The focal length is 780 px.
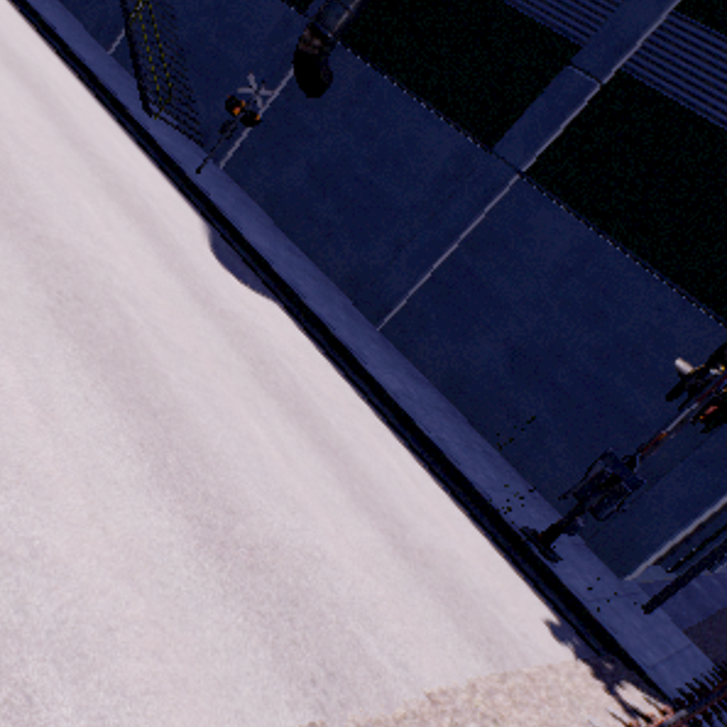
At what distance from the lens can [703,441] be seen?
54.9 ft

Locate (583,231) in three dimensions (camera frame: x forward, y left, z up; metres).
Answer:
(18.85, -4.69, 2.90)

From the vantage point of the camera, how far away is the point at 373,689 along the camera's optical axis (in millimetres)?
6664

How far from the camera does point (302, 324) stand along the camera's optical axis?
15897 millimetres

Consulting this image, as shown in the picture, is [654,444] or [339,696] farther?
[654,444]

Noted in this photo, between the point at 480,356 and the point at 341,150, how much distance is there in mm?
7334

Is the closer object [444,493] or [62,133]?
[444,493]

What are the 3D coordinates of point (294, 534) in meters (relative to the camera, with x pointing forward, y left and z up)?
(7.92, 0.74, -1.75)

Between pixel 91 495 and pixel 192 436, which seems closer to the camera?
pixel 91 495

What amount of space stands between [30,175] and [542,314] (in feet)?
39.2

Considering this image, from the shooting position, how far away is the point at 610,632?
12759mm

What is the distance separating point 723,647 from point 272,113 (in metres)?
18.2

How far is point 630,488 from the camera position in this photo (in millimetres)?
13911

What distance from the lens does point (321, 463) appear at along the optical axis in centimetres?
1021

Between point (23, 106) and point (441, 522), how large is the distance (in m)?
10.5

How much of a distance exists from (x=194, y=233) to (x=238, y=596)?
1071 centimetres

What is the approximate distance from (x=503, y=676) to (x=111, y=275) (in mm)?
6790

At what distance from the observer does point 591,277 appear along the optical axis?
1856cm

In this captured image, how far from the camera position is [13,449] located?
5.45m

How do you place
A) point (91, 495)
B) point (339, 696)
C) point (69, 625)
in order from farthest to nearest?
1. point (339, 696)
2. point (91, 495)
3. point (69, 625)

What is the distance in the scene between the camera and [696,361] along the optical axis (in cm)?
1729

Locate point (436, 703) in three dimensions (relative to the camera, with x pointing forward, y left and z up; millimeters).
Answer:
(7295, -614, -3115)

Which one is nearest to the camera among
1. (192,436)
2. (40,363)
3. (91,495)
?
(91,495)
